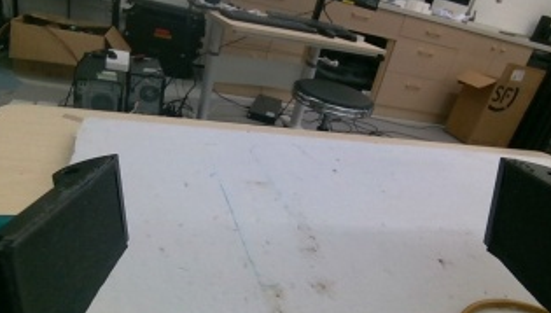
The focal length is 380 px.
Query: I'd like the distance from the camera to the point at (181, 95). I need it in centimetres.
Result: 240.5 centimetres
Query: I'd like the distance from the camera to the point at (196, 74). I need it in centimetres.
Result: 271.0 centimetres
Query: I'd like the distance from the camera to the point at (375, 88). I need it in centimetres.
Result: 289.9 centimetres
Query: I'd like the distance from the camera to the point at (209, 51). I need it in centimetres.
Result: 184.7 centimetres
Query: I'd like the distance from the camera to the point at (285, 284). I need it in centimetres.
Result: 26.5 centimetres
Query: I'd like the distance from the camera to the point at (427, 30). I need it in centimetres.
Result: 276.9 centimetres
